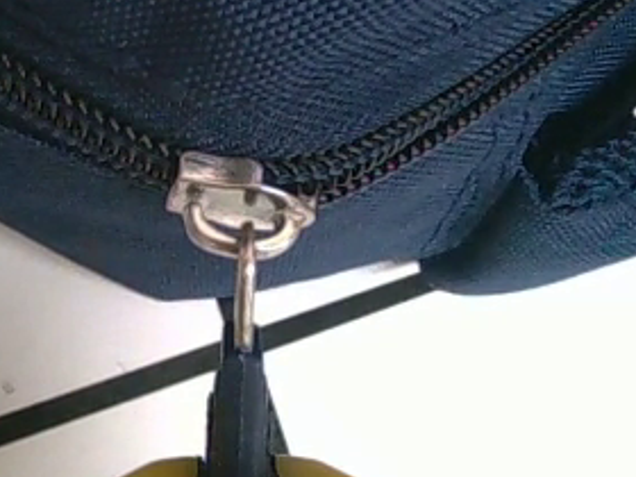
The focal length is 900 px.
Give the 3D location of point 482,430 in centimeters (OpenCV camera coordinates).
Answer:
(2.8, 3.3, 16.0)

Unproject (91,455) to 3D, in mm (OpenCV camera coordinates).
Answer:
(-32, 31, 127)

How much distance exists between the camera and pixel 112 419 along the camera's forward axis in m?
0.129

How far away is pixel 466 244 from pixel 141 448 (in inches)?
2.33

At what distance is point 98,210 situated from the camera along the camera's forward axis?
0.110 metres

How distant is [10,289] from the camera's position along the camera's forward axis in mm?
126

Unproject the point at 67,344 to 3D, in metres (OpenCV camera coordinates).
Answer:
(-0.037, 0.015, 0.128)

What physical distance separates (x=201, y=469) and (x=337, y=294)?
69 mm

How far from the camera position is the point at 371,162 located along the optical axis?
0.104m

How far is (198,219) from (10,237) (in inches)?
1.78

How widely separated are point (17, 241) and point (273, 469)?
0.060 metres

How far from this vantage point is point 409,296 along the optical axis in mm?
158

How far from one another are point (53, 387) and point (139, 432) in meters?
0.014

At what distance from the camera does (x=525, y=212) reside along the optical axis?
0.439ft

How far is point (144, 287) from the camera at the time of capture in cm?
12.9

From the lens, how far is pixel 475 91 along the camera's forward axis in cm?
10.5

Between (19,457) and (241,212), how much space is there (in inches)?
2.13

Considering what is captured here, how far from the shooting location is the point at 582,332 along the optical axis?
0.575 ft
